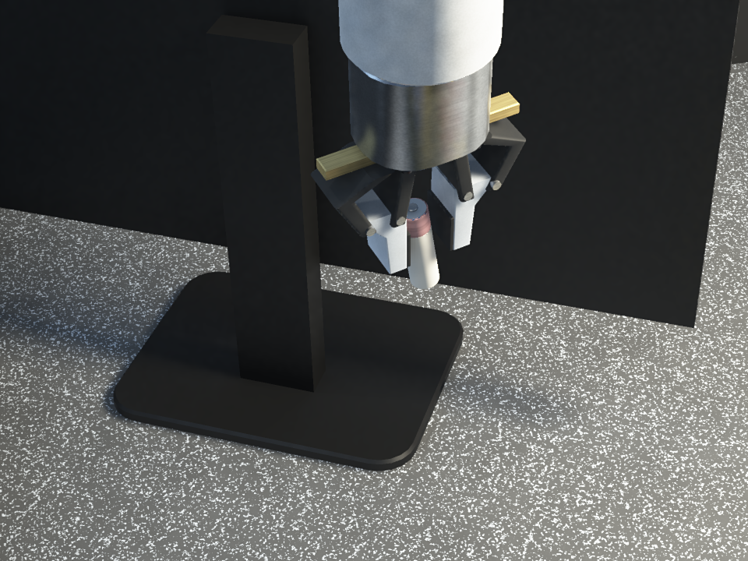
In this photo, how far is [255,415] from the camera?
1.010 metres

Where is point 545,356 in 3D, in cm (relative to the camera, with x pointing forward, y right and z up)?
(106.9, 12.4, -5.5)

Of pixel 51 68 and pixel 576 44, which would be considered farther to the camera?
pixel 51 68

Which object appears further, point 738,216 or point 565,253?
point 738,216

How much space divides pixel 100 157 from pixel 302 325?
0.177 metres

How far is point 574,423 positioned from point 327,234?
0.702 ft

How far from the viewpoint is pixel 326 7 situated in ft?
2.868

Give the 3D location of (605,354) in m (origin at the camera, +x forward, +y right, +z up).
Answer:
(1.069, 0.168, -0.053)

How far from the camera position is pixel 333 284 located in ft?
3.752

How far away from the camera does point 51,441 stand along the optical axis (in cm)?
100.8

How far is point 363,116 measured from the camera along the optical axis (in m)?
0.622

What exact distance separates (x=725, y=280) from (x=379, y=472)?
13.19 inches

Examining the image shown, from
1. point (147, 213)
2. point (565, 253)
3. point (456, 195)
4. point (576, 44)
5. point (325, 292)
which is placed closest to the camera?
point (456, 195)

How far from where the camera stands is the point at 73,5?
3.053ft

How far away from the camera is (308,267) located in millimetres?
968

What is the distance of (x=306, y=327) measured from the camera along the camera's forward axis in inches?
39.12

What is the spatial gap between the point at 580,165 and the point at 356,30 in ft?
1.073

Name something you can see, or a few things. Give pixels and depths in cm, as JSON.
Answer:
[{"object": "monitor", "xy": [247, 148], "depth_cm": 92.0}]
